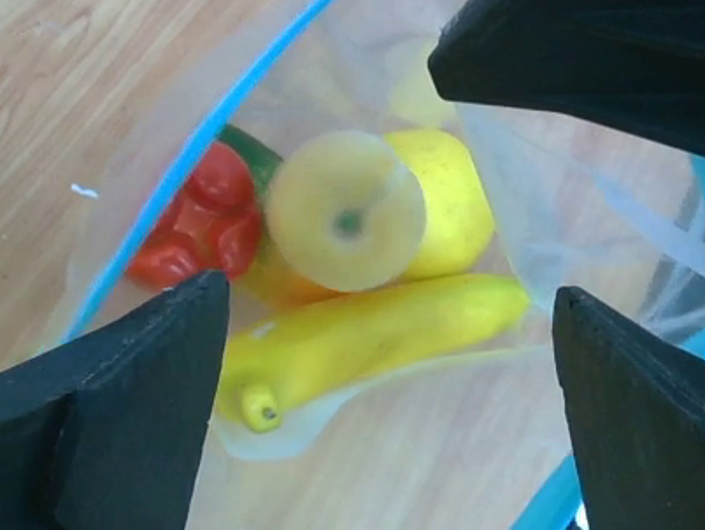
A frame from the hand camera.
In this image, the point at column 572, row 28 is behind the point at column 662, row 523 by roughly 2.7 centimeters.
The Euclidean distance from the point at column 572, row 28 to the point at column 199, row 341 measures 8.9 centimeters.
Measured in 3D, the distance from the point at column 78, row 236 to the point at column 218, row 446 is 13.0 centimeters.
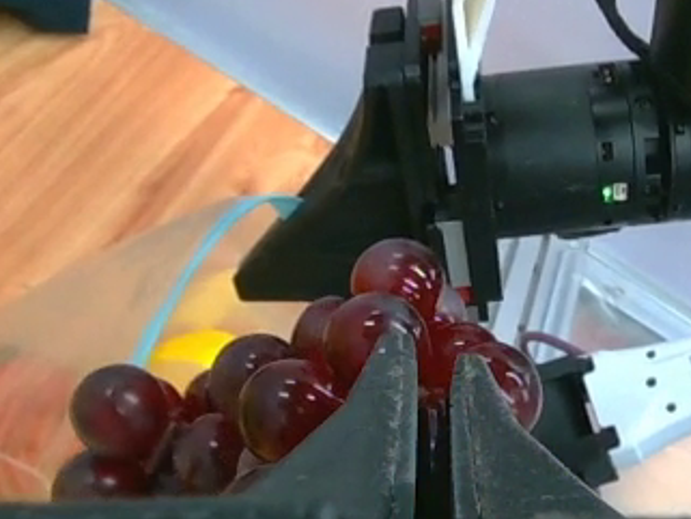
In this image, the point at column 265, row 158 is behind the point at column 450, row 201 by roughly 43.7 centimeters.
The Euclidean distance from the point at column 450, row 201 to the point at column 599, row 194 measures 4.7 centimeters.
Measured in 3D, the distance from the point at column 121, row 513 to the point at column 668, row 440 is 48.9 centimeters.
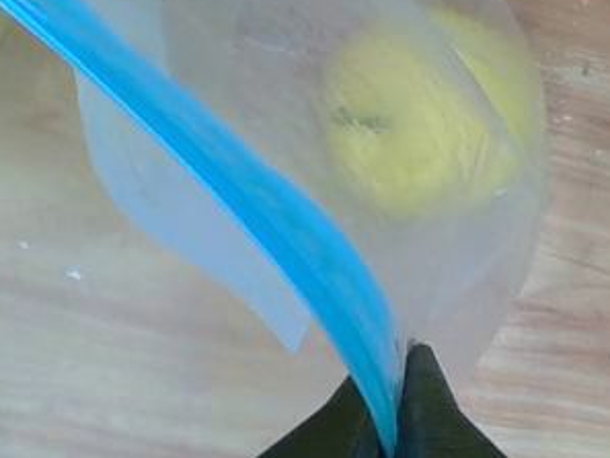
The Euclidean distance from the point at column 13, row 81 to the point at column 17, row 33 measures 2.1 centimeters.
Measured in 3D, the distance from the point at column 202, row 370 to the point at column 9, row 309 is 9.2 centimeters.
